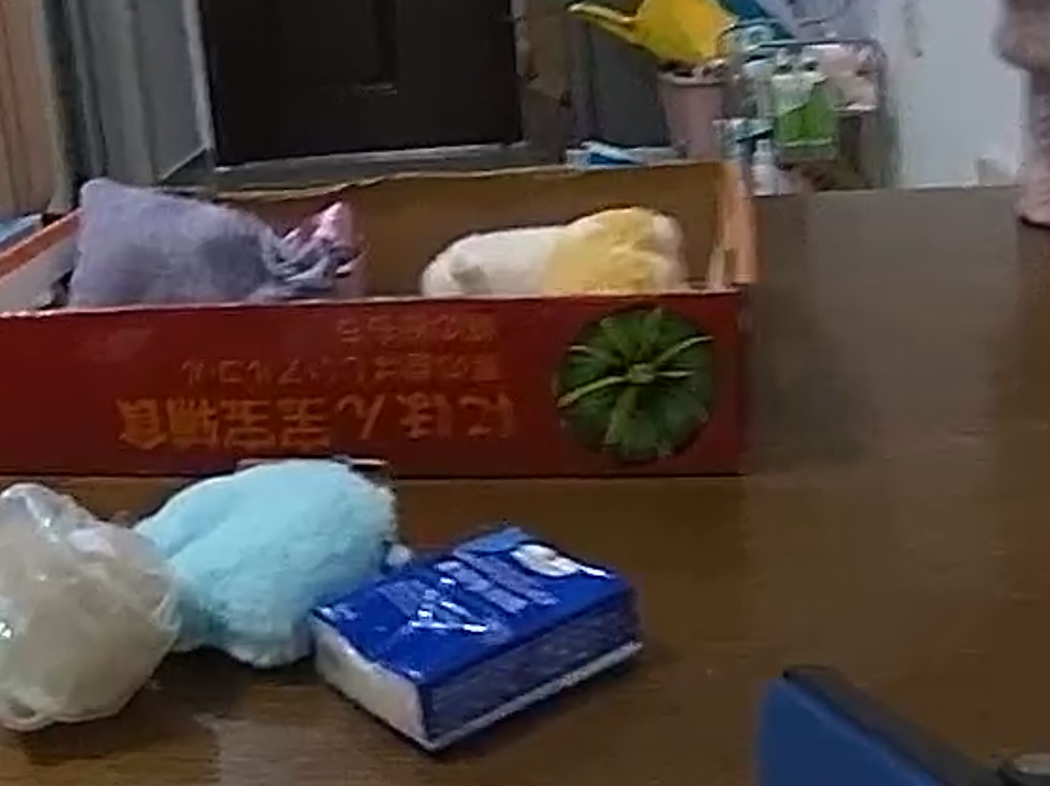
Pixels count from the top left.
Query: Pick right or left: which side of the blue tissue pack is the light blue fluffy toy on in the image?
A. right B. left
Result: B.
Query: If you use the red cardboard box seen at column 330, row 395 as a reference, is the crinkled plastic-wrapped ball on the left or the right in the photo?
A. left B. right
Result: A.
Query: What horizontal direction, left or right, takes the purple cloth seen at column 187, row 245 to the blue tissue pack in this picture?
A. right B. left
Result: A.
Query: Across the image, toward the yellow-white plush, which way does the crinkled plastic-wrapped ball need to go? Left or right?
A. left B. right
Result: B.
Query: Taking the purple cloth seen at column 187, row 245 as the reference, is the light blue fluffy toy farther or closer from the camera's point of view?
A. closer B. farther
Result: A.
